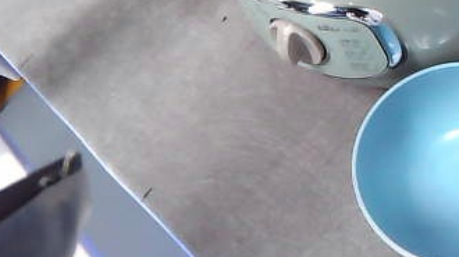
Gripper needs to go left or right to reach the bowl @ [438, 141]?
Looks like right.
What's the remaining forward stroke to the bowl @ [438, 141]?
229 mm ahead.
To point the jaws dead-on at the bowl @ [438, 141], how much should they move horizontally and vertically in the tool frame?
Go 82 mm right and 123 mm down.
